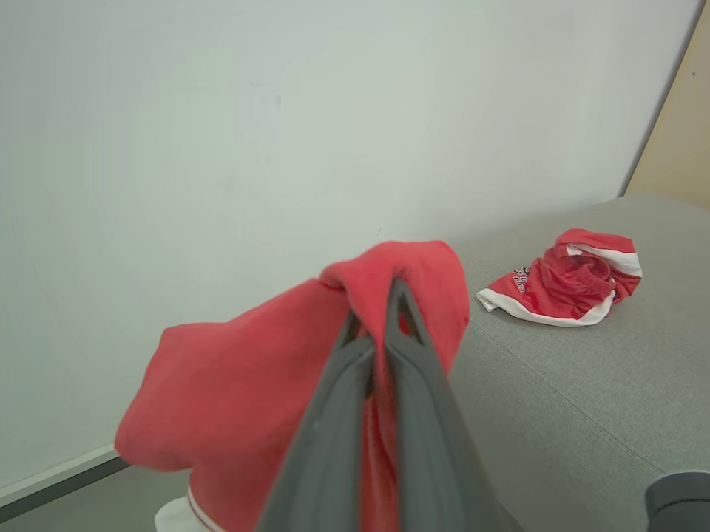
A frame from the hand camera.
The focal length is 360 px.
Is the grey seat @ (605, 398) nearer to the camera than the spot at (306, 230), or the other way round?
The grey seat @ (605, 398) is the nearer one.
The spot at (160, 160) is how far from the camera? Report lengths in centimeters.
It's roughly 48.2 centimeters from the lens.
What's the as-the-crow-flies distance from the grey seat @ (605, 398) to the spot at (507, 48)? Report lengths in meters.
Looks like 0.675 meters.
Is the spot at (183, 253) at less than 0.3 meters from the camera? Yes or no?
No
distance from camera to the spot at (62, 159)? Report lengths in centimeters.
Depth: 42.3 centimeters.
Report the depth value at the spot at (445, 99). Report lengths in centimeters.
Around 69.5 centimeters.
